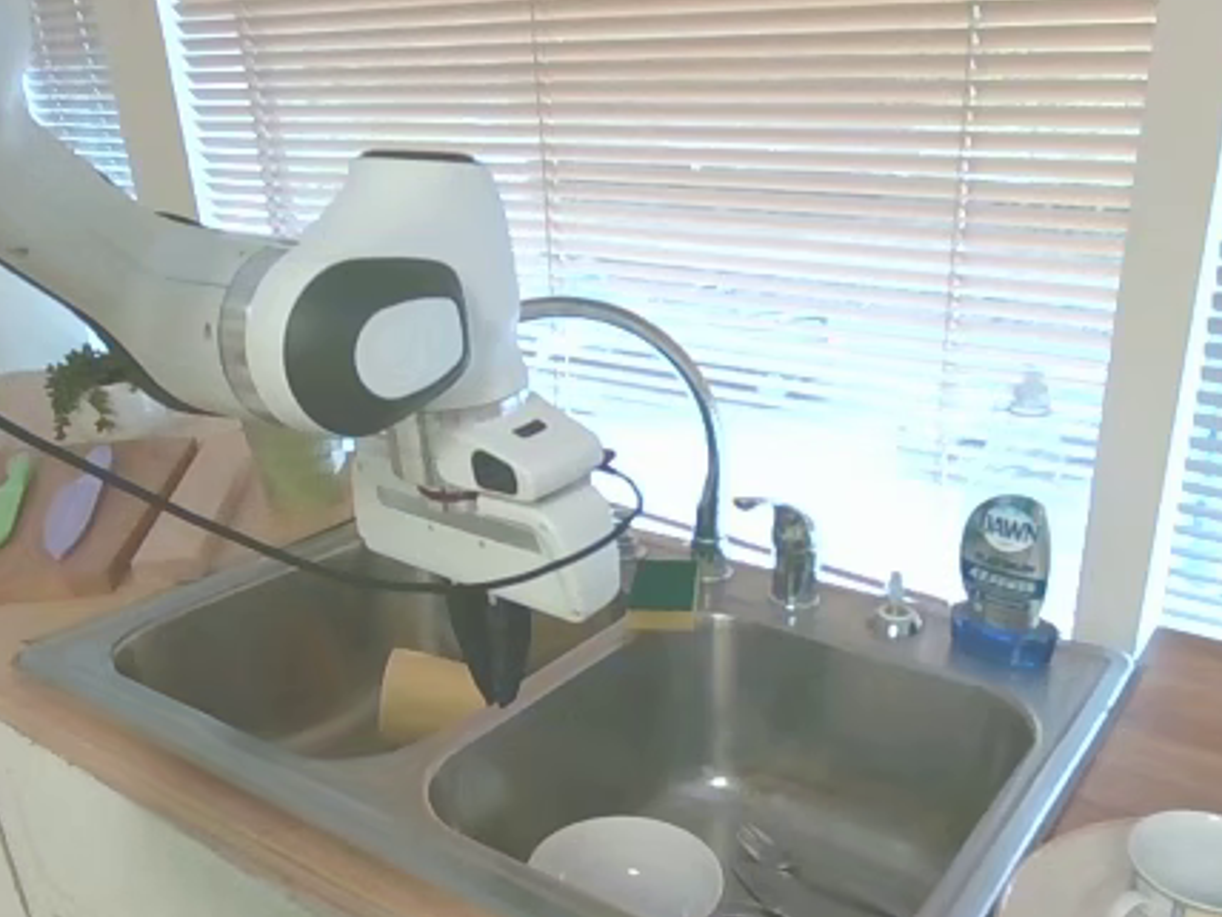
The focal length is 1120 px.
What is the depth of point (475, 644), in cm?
73.4
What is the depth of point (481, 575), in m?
0.69
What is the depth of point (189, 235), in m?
0.57
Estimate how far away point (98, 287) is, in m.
0.54
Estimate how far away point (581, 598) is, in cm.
63.7
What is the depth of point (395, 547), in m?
0.73
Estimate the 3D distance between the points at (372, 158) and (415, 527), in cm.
22.7
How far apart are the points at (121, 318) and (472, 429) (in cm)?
18.1
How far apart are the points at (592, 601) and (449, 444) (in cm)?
11.9
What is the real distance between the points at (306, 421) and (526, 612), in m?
0.22
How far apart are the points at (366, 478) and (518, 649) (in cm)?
14.6
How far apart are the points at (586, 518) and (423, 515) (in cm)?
12.5
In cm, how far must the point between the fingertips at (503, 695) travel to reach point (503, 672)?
3.6
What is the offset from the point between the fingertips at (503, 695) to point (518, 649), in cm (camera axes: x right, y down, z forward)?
1.4, -3.3, -3.4
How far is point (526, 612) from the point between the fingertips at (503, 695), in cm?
7.5
